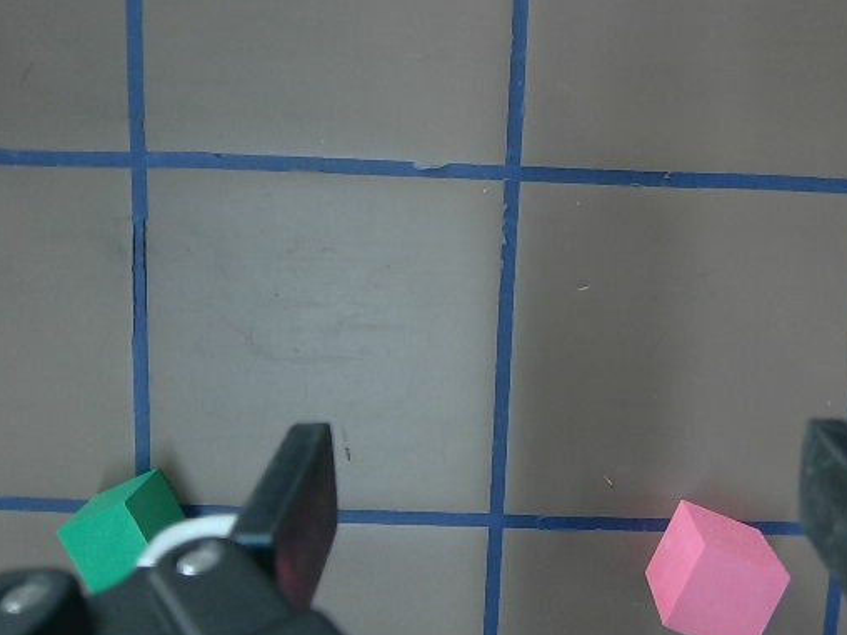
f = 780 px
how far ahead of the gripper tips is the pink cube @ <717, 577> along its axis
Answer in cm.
27.7
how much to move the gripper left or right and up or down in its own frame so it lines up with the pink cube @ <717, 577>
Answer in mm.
108 right, 222 down
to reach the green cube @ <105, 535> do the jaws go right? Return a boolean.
False
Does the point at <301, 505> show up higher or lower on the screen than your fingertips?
Lower
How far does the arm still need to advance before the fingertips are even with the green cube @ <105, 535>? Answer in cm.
27.2
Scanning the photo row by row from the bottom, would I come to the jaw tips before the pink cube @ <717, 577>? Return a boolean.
False
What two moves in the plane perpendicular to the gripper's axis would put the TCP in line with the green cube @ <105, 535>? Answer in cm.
26.3 left, 19.6 down
